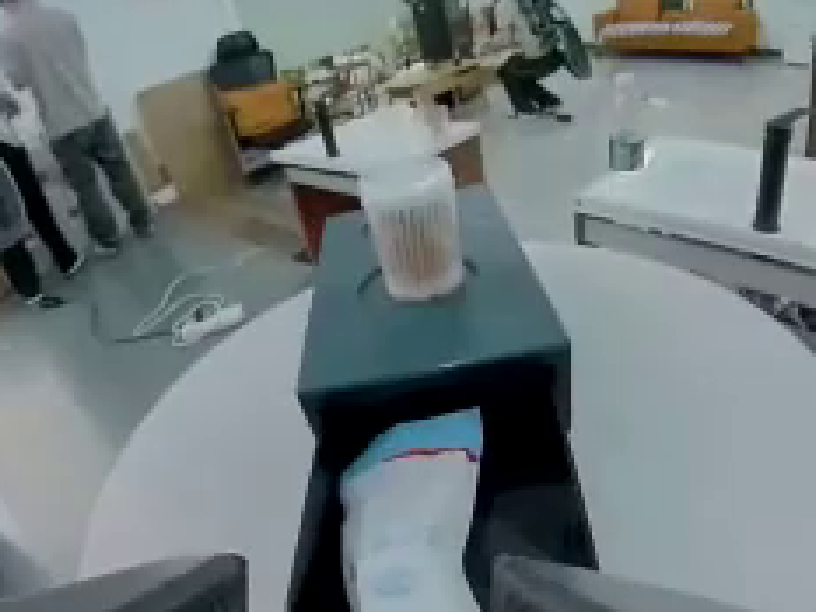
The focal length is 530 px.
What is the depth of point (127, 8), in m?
3.638
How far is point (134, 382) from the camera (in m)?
1.997
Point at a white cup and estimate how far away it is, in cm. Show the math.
Position in the image: (408, 229)
Opposite edges: (372, 239), (457, 217)
Size in pixels = sqrt((457 - 372)^2 + (239 - 217)^2) = 88 px
True size: about 5.3 cm
Depth = focal length * true size / size in pixels = 530 * 5.3 / 88 = 31.9 cm
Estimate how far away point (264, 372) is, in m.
0.441
